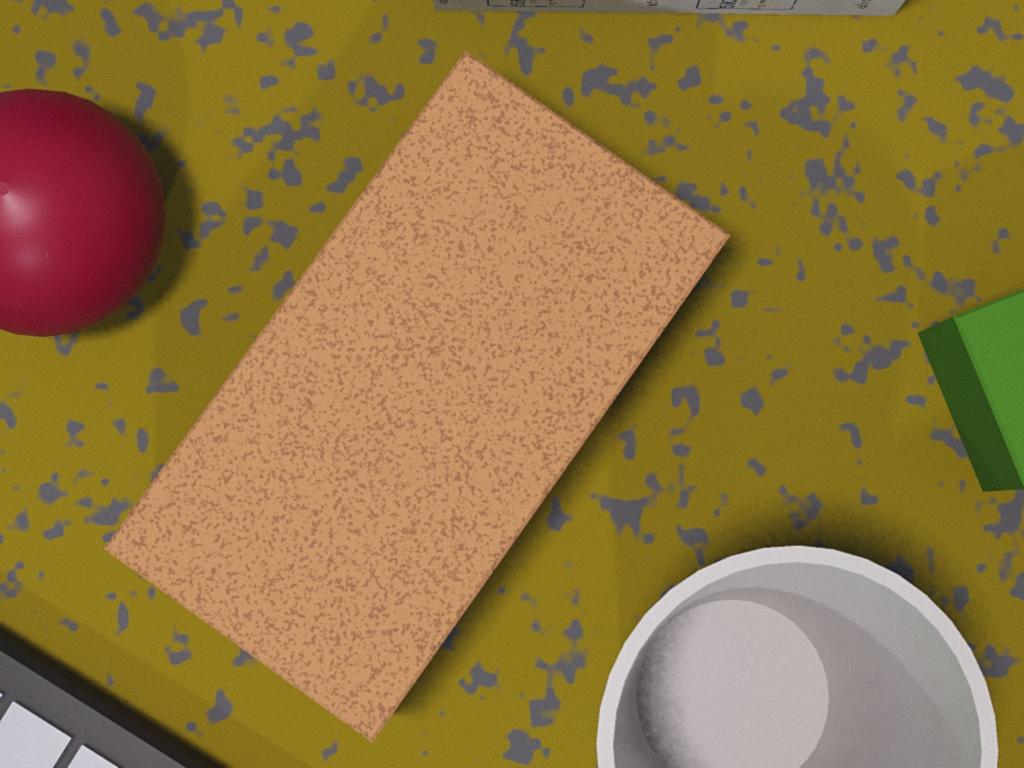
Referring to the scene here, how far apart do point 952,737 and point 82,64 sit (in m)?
0.260

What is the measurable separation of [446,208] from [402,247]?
0.042 ft

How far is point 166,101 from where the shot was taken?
415 millimetres

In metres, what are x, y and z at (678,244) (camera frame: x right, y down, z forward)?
(0.036, -0.030, 0.359)

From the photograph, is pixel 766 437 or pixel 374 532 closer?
pixel 374 532

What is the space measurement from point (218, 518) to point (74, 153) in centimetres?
8.5

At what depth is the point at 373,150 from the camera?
16.29 inches

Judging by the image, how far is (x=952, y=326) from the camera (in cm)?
38.0

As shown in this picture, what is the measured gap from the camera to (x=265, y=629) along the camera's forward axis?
1.155 ft

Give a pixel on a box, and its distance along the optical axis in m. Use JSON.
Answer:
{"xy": [417, 395], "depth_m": 0.356}

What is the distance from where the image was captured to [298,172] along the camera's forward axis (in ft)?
1.356

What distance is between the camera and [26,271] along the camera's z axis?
1.180ft

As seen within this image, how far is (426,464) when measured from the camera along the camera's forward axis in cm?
35.5

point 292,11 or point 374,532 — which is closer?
point 374,532

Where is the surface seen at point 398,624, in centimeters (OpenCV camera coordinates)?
(-2.4, 5.1, 35.2)

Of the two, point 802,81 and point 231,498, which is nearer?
point 231,498

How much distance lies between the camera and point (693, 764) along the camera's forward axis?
0.397 meters

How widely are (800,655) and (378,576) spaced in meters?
0.111
